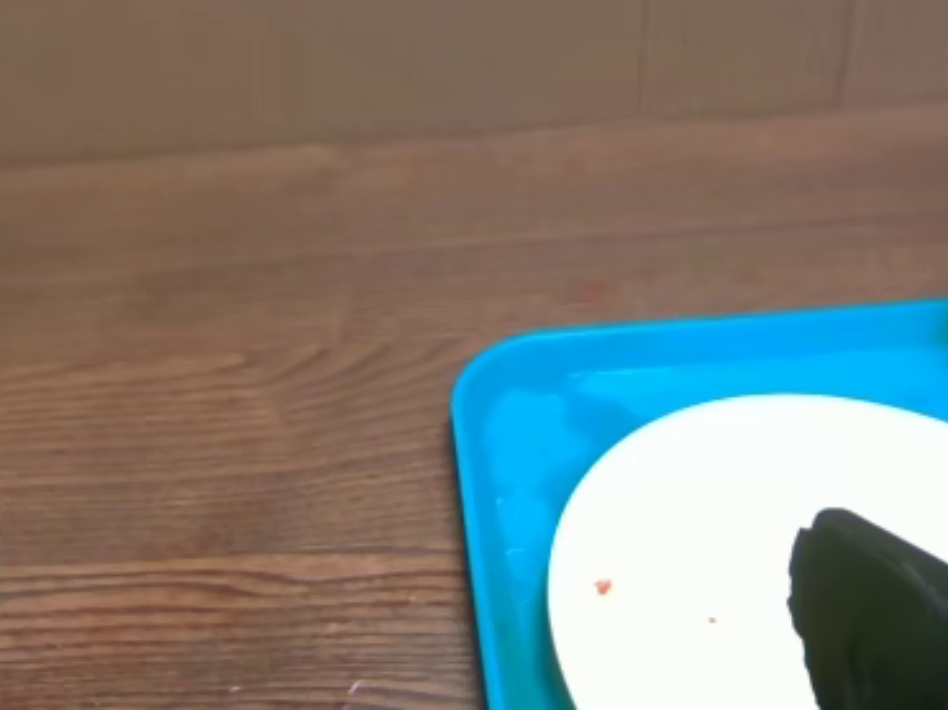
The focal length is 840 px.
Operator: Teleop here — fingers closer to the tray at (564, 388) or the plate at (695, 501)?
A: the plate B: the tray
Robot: A: the plate
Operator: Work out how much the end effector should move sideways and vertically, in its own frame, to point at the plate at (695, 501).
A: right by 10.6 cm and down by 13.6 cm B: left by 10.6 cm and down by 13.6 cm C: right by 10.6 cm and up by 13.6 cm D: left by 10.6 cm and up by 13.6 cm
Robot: A: right by 10.6 cm and down by 13.6 cm
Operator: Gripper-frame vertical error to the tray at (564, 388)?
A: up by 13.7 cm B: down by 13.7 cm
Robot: B: down by 13.7 cm
